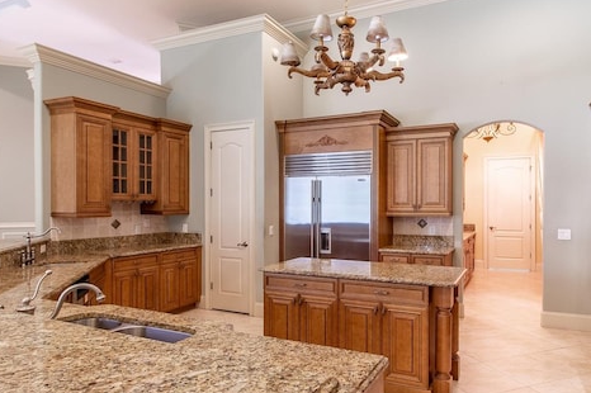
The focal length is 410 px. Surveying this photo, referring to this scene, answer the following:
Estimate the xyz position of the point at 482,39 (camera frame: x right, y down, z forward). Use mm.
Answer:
(2308, -1919, 5072)

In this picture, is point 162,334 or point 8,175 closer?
point 162,334

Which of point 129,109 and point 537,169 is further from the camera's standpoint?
point 537,169

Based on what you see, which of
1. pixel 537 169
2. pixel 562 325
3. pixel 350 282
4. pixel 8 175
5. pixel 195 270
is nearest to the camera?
pixel 350 282

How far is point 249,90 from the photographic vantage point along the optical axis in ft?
18.1

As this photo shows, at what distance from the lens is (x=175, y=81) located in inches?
243

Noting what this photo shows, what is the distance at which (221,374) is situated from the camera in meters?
0.82

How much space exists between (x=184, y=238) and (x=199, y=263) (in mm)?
448

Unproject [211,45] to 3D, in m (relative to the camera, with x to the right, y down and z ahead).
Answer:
(-1.11, -2.02, 5.82)

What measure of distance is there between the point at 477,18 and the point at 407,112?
54.0 inches

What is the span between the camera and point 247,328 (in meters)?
4.77

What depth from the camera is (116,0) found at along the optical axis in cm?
567

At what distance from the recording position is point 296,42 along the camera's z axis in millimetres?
5950

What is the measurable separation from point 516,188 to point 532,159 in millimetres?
679

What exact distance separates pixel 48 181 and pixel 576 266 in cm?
594

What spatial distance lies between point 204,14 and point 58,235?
3499mm

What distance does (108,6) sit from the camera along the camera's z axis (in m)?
5.84

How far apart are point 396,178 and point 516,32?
221 centimetres

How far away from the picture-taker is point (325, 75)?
332 centimetres

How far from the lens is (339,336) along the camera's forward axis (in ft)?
10.2

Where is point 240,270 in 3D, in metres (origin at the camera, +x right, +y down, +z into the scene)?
(-0.72, 0.99, 5.49)

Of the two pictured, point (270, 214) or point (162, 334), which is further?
point (270, 214)

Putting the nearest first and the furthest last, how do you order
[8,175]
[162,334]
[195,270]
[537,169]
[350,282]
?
[162,334] < [350,282] < [195,270] < [8,175] < [537,169]
